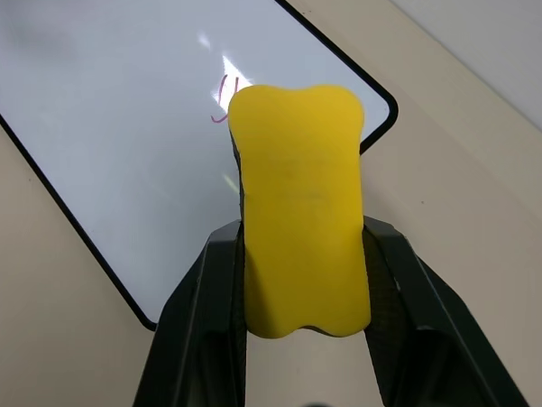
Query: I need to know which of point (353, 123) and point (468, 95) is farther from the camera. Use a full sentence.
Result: For point (353, 123) versus point (468, 95), the deeper object is point (468, 95).
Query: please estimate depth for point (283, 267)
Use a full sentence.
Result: The distance from the camera to point (283, 267) comes out to 0.084 metres.
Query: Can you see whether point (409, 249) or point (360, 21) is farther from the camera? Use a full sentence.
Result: Of point (409, 249) and point (360, 21), the one with the larger depth is point (360, 21).
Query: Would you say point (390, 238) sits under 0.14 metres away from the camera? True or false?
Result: True
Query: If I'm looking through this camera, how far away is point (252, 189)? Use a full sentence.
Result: In this image, the depth of point (252, 189) is roughly 0.088 metres.
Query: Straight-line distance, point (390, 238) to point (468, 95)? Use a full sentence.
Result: Measured in 3D, the distance from point (390, 238) to point (468, 95) is 0.197 metres.
